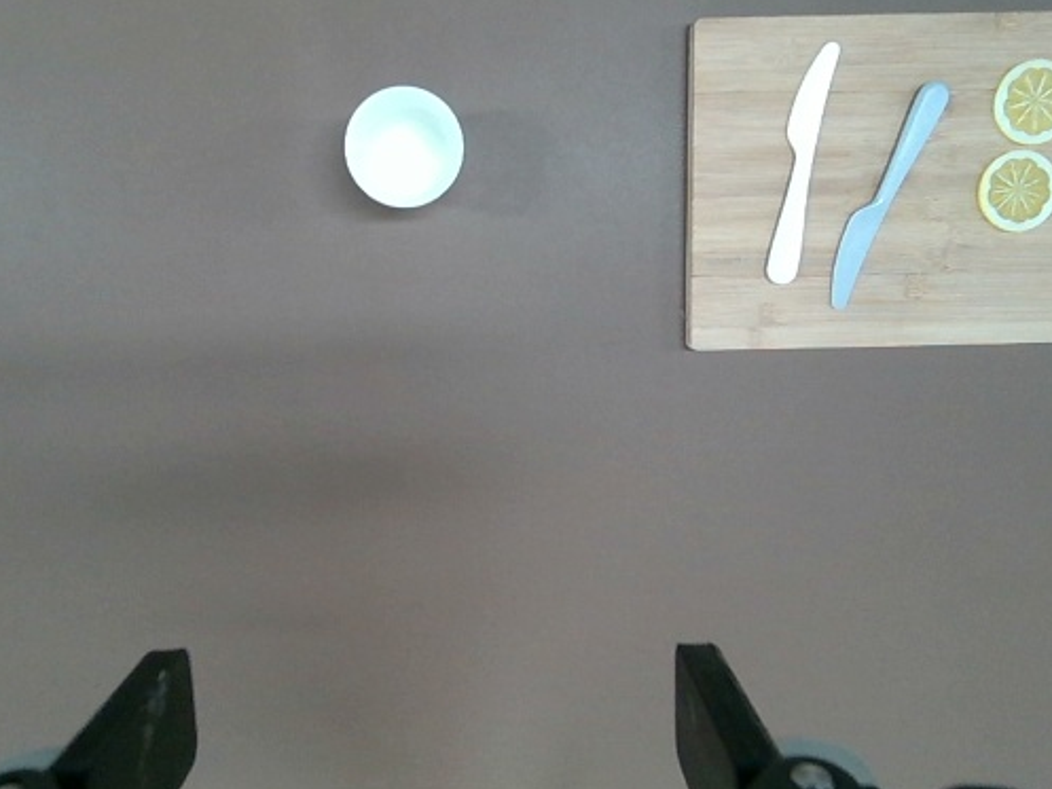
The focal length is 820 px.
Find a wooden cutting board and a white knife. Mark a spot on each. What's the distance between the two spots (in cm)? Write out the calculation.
Wooden cutting board: pixel (945, 276), depth ≈ 60.8 cm
White knife: pixel (805, 121), depth ≈ 58.7 cm
Gap in the image plane ≈ 15.7 cm
Depth gap = 60.8 - 58.7 = 2.1 cm
Straight-line distance = √(gap in the image plane² + depth gap²) = √(15.7² + 2.1²) = 15.8 cm
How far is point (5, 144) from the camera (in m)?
0.603
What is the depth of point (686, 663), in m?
0.146
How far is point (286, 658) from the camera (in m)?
0.665
